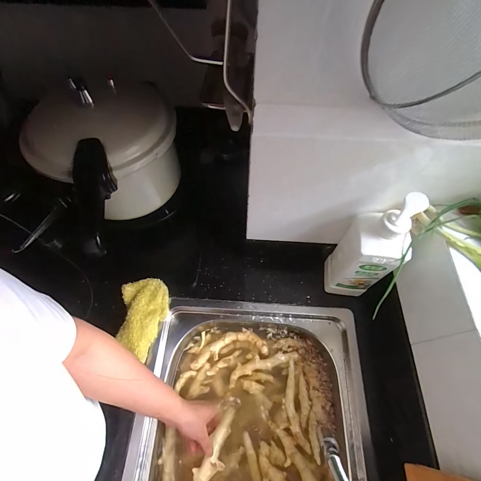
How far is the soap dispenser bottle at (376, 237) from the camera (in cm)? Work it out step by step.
Endpoints: (413, 192), (339, 295)
Real size ~ 22.4 cm
Size in the image = sqrt((413 - 339)**2 + (295 - 192)**2) = 127 px
Focal length ~ 260 px
Distance from the camera = focal length * real size / size in the image = 260 * 22.4 / 127 = 45.9 cm
